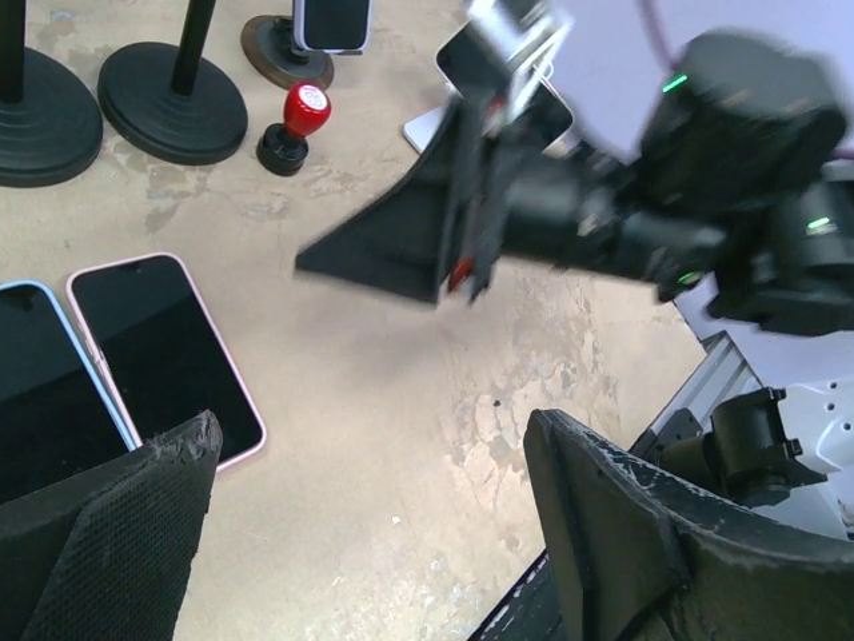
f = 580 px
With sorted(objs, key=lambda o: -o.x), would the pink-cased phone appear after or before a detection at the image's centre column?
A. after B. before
A.
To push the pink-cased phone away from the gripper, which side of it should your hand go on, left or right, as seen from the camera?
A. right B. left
A.
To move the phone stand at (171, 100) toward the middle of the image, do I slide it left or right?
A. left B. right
B.
